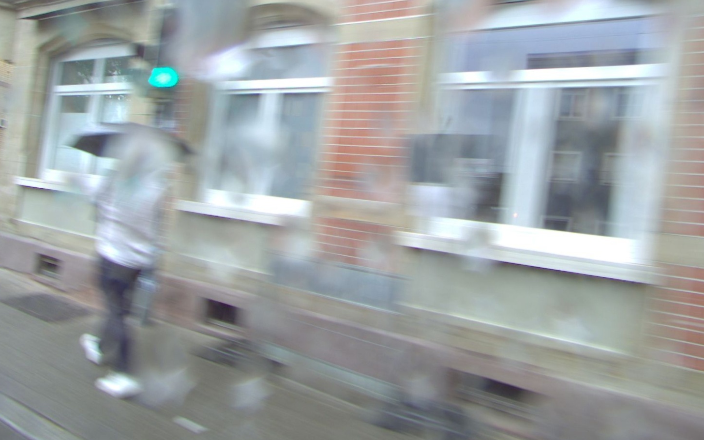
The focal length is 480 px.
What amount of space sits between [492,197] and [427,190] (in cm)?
145

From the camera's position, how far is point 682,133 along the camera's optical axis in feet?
10.1

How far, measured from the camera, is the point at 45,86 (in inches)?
272

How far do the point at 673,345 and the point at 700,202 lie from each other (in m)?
0.88

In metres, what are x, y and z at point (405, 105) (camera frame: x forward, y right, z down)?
(4.03, 0.45, -0.93)

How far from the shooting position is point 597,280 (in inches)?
128

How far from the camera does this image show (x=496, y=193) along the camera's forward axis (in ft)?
15.0

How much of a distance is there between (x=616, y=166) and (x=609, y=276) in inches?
198

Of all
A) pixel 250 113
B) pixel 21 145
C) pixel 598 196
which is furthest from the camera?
pixel 21 145

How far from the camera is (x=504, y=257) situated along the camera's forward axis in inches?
138

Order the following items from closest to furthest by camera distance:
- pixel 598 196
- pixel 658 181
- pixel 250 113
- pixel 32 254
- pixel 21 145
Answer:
pixel 658 181, pixel 598 196, pixel 250 113, pixel 32 254, pixel 21 145

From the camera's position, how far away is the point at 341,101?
4.35m

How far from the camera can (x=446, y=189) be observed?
10.8ft

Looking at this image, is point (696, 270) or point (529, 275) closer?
point (696, 270)

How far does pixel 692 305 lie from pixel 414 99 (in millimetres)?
2375

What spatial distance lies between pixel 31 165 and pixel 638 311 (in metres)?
7.63

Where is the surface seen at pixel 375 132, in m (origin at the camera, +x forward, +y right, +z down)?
(4.09, 0.20, -0.72)

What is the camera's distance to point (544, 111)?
3712 millimetres

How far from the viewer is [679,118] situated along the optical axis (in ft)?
10.1

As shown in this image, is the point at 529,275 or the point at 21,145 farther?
the point at 21,145

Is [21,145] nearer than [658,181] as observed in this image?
No

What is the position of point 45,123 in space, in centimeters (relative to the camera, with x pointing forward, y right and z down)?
(693, -450, -136)

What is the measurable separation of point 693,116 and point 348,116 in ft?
8.30
